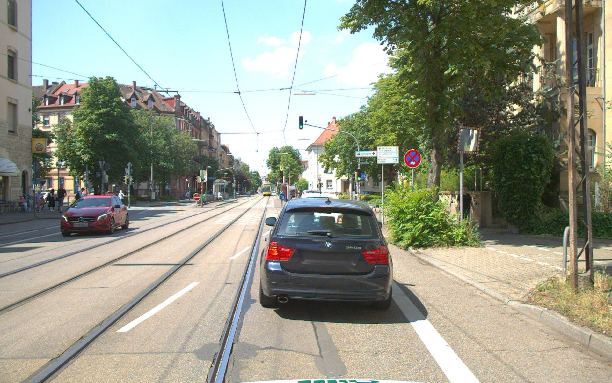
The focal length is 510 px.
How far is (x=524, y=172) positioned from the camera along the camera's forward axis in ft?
55.2

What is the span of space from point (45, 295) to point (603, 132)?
22495mm

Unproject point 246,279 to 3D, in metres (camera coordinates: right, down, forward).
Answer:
(-1.14, 1.53, 9.08)

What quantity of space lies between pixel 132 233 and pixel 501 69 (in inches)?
557

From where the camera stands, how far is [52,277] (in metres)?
9.20

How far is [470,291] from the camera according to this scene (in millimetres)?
8480

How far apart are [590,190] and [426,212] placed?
26.1ft

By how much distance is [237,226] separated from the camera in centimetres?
2290

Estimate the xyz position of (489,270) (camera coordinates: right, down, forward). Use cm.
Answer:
(364, 160, 1052)

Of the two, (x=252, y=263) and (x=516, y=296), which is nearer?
(x=516, y=296)

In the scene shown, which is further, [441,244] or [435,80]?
[435,80]

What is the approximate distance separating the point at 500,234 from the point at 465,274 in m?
8.20

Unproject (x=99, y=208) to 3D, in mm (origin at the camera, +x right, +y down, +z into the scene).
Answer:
(-8180, 753, 19887)

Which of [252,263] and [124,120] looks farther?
[124,120]

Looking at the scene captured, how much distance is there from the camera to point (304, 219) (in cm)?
668

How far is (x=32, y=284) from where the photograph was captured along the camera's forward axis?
346 inches

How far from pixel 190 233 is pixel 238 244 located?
15.2 ft

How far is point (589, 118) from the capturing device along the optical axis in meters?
7.22

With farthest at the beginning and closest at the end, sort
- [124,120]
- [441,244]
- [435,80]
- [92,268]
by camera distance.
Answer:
[124,120] > [435,80] > [441,244] > [92,268]

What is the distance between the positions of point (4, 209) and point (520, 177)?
3203cm

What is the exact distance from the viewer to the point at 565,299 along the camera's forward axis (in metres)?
6.81

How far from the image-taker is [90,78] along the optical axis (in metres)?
55.1

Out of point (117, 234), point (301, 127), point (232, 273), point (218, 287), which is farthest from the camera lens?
point (301, 127)
